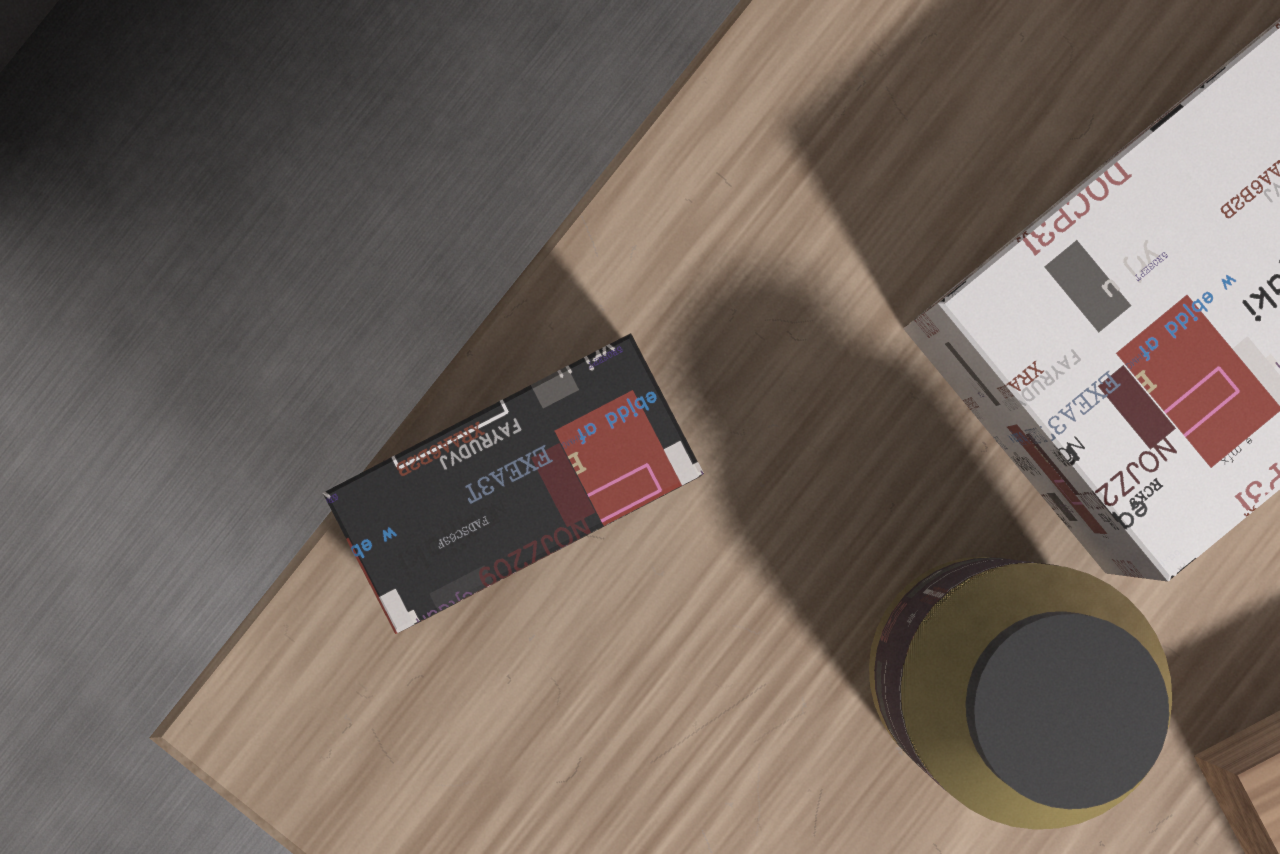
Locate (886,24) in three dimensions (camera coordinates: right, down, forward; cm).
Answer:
(4.8, -7.9, 59.3)

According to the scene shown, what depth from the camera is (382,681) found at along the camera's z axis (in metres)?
0.59

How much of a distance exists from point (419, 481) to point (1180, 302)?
13.6cm

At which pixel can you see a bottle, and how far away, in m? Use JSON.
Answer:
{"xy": [1022, 688], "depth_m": 0.466}

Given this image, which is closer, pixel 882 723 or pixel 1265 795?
pixel 1265 795

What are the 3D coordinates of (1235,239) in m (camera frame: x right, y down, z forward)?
(0.102, -0.032, 0.520)

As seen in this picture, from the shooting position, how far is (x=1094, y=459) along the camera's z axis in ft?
1.70

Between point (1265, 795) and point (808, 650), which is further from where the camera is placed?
point (808, 650)

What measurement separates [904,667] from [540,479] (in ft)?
0.24

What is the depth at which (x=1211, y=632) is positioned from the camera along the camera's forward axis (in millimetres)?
590

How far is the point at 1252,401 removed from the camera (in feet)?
1.70

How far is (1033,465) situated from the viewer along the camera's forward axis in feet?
1.86

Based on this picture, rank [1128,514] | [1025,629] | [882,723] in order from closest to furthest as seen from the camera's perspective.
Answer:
[1025,629] < [1128,514] < [882,723]

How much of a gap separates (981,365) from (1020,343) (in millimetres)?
12

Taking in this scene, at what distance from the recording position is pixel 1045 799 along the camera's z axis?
46.5 cm

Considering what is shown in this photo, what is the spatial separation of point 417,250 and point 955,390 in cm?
82.7

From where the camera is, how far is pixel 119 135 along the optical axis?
4.585 feet

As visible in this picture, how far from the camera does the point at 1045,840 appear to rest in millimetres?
589
